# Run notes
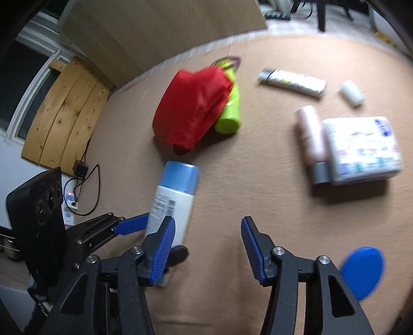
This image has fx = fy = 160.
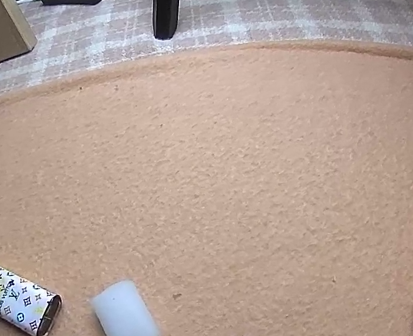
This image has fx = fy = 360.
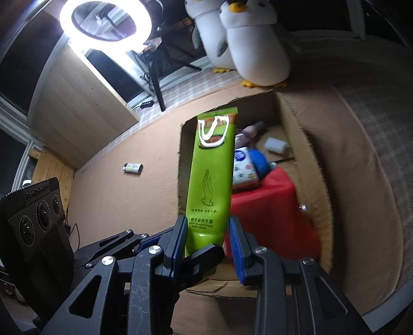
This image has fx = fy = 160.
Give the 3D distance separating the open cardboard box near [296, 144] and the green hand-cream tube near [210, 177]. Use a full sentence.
The vector from the open cardboard box near [296, 144] to the green hand-cream tube near [210, 177] has a length of 14.0 cm.

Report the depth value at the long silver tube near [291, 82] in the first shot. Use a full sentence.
The estimated depth of the long silver tube near [291, 82] in the first shot from the camera is 13.6 cm.

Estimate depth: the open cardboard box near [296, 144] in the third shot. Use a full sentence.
The distance between the lens and the open cardboard box near [296, 144] in the third shot is 19.2 cm.

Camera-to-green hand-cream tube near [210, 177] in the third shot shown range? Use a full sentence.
From where the picture was taken, the green hand-cream tube near [210, 177] in the third shot shown is about 13.6 cm away.

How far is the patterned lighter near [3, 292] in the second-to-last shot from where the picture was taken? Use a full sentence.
The patterned lighter near [3, 292] in the second-to-last shot lies at roughly 14.9 cm from the camera.

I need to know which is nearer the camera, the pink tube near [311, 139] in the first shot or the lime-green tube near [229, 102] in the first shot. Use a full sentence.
In the depth comparison of the pink tube near [311, 139] in the first shot and the lime-green tube near [229, 102] in the first shot, the closer one is the pink tube.

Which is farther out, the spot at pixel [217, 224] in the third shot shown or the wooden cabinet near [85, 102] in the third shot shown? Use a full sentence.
Of the spot at pixel [217, 224] in the third shot shown and the wooden cabinet near [85, 102] in the third shot shown, the more remote from the camera is the wooden cabinet near [85, 102] in the third shot shown.

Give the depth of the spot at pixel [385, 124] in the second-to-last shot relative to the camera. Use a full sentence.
The spot at pixel [385, 124] in the second-to-last shot has a depth from the camera of 18.1 cm.

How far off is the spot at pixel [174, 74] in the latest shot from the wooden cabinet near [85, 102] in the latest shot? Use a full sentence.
The spot at pixel [174, 74] in the latest shot lies at a distance from the wooden cabinet near [85, 102] in the latest shot of about 33.7 cm.

